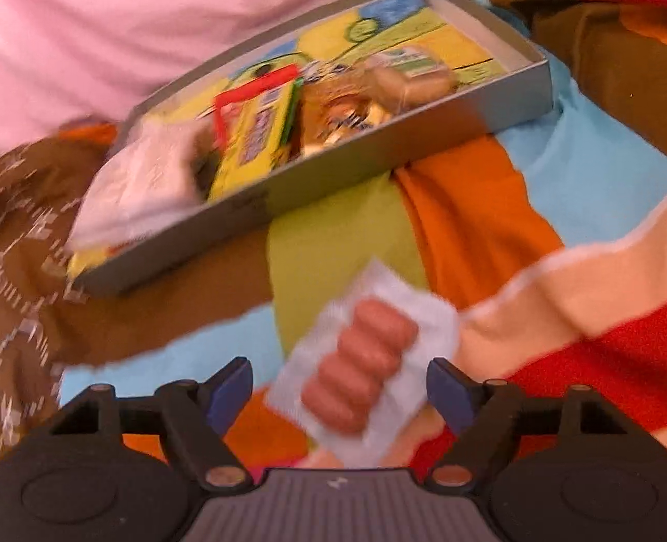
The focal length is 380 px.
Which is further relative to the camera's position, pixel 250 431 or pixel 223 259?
pixel 223 259

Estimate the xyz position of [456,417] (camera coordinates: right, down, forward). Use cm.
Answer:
(3.6, 4.3, 10.3)

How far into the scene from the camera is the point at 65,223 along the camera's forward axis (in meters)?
0.292

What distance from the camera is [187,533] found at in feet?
0.136

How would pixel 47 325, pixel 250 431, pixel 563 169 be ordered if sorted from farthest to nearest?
pixel 47 325
pixel 250 431
pixel 563 169

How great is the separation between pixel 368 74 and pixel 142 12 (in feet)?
1.029

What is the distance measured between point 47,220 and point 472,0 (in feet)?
1.343

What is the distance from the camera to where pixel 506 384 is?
92 millimetres

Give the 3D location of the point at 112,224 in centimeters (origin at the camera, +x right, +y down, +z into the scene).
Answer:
(-14.2, -3.0, 21.7)

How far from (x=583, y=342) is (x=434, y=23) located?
30.4 centimetres

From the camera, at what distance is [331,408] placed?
6.27 inches

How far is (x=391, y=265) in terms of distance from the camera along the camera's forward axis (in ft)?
0.598

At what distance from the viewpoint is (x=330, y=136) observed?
0.681ft

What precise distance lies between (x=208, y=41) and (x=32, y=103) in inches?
10.62

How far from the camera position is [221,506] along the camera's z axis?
48 millimetres

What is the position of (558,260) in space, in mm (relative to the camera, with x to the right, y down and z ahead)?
(92, -4, 138)

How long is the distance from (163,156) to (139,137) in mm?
181

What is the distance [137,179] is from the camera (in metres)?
0.231

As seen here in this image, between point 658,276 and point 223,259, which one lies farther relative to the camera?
point 223,259

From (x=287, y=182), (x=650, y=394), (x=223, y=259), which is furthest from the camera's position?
(x=223, y=259)

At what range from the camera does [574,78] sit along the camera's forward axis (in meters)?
0.176

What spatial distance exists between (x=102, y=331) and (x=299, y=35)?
345 millimetres
